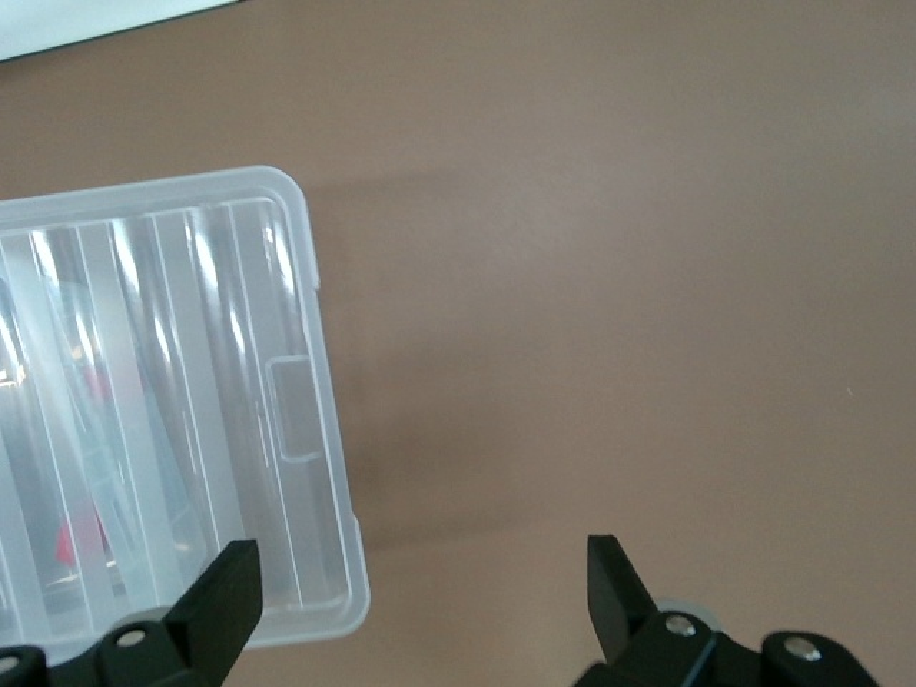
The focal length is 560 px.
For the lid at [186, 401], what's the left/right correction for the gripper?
left 220 millimetres
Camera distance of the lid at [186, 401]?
468 millimetres
